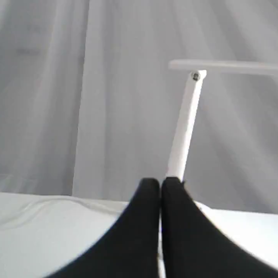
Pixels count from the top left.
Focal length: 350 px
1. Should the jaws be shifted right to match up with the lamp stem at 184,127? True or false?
True
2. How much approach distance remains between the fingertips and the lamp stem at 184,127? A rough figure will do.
0.42 metres from the fingertips.
